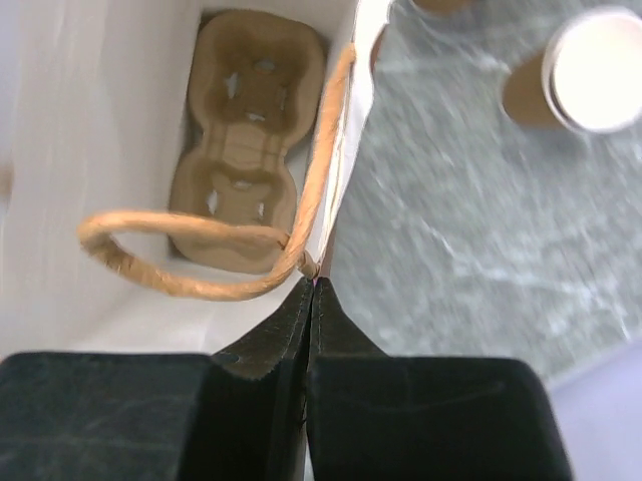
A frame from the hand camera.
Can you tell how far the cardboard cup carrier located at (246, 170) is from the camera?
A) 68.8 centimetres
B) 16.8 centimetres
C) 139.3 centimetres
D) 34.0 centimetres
D)
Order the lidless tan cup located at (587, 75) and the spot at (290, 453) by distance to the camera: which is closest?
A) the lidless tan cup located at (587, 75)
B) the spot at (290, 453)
B)
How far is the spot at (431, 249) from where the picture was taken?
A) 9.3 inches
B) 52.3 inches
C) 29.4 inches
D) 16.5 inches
D)
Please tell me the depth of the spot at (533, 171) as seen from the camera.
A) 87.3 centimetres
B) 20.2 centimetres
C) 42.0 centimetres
C)
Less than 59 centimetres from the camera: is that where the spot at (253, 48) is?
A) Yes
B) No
A)
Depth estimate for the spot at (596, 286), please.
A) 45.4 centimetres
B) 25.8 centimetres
A)
